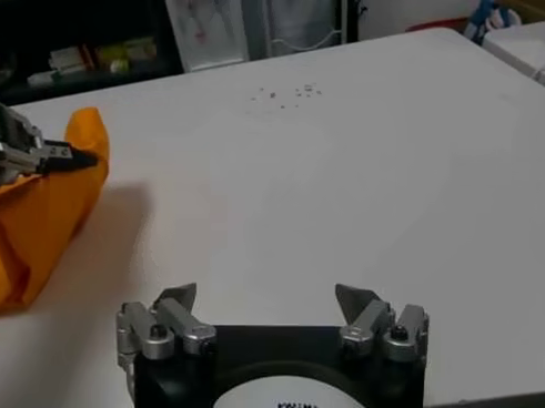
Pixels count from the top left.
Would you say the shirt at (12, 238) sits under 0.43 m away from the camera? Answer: yes
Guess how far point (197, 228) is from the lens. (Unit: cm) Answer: 36.3 cm
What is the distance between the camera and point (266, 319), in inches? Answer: 11.1 in
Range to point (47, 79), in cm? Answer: 170.1 cm
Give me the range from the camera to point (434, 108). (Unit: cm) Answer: 47.8 cm
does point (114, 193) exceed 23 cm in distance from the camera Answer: yes
